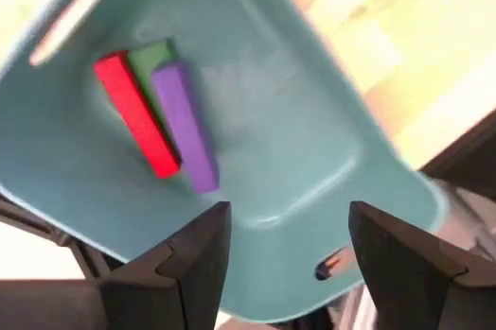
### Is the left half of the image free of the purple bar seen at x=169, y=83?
no

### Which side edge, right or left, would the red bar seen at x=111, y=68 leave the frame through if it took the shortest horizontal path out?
left

